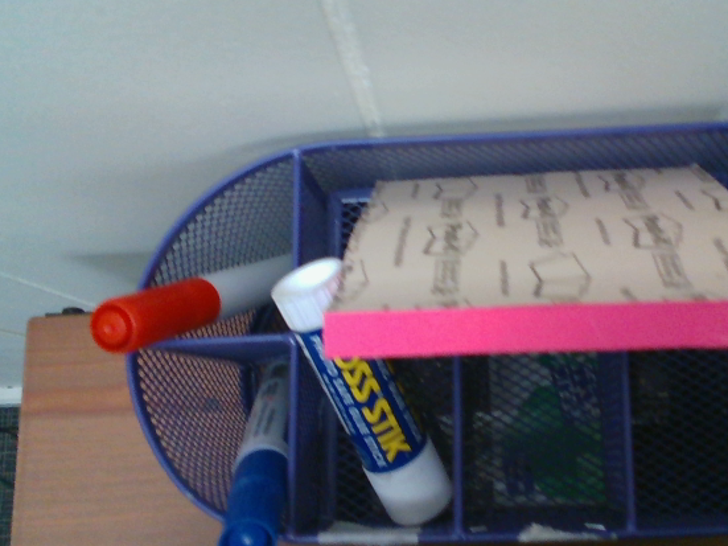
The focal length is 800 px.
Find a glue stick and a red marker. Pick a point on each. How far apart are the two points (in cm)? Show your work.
Glue stick: pixel (367, 407), depth ~ 21.0 cm
Red marker: pixel (156, 315), depth ~ 20.1 cm
Gap across the image ~ 5.8 cm
Depth gap = 21.0 - 20.1 = 0.9 cm
Total distance = sqrt(gap across the image**2 + depth gap**2) = sqrt(5.8**2 + 0.9**2) = 5.9 cm
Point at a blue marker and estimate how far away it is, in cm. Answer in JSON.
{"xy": [258, 512], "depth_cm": 18.8}
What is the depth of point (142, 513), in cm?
31.0
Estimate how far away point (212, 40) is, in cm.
17.3
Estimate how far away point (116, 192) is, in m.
0.270
